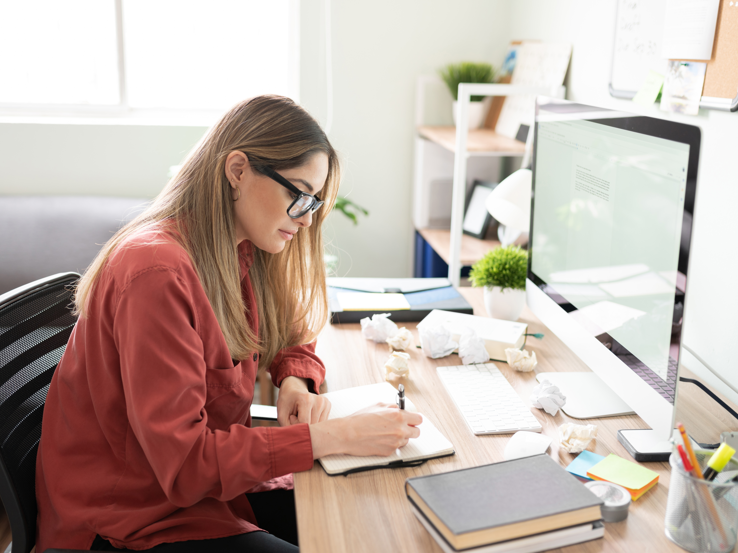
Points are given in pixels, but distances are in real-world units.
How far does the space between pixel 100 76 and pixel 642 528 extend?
2.57 metres

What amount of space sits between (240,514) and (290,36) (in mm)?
1969

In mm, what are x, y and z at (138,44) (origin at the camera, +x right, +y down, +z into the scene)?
(-935, -943, 2590)

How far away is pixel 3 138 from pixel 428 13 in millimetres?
1699

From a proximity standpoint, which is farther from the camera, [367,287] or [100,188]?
[100,188]

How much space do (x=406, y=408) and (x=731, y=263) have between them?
653mm

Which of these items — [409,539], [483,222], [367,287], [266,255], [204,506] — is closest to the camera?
[409,539]

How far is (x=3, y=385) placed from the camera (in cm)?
97

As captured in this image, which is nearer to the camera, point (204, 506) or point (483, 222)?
point (204, 506)

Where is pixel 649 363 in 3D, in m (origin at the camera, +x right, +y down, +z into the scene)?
(0.40, 0.12, 0.90)

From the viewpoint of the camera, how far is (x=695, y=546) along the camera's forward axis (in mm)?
724

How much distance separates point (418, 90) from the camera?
8.29ft

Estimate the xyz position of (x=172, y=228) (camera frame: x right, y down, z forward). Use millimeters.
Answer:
(-292, -72, 948)

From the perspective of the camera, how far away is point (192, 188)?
99cm

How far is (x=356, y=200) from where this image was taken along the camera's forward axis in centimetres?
267

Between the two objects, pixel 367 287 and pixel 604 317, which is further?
pixel 367 287

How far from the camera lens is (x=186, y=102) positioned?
2.70m

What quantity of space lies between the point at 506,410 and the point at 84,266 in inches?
68.2

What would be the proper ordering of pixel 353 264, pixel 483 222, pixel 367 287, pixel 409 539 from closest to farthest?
pixel 409 539 → pixel 367 287 → pixel 483 222 → pixel 353 264

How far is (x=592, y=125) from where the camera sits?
103 centimetres

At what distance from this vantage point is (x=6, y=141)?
243 centimetres

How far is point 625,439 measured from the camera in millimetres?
954

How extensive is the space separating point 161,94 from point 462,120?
4.85 feet
